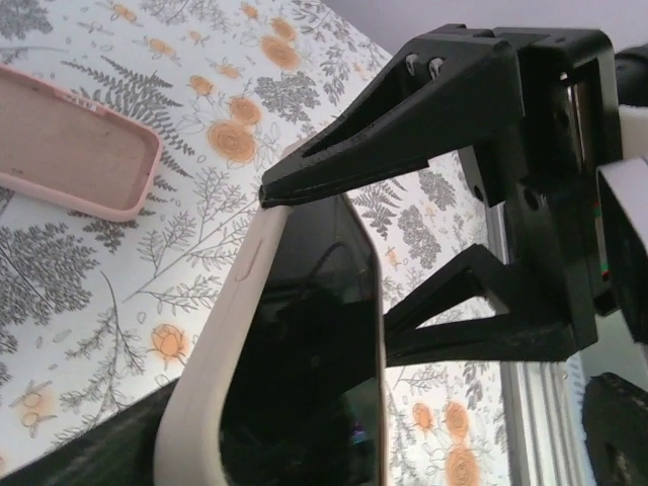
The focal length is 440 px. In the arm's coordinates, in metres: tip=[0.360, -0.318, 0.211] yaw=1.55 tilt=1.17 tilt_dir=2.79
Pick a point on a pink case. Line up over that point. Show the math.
Pink case: at (46, 144)
Spot straight below the gripper: (337, 421)
Offset right in the image ~ -0.119 m
Offset up in the image ~ 0.173 m
Image right, in the arm's axes = (cos(yaw), sin(yaw)) = (cos(1.55), sin(1.55)) = (0.021, 1.000)
Image up, in the arm's axes = (-sin(yaw), cos(yaw)) = (-1.000, 0.021)
Move = offset right * image right + offset up * image up = -0.119 * (0.021, 1.000) + 0.173 * (-1.000, 0.021) = (-0.175, -0.115) m
New position = tip + move = (0.360, -0.318) + (-0.175, -0.115) = (0.185, -0.433) m
Length of the move = sqrt((-0.175)**2 + (-0.115)**2) = 0.209 m
Lined up to begin with (within 0.02 m)? 0.209 >= 0.02, so no
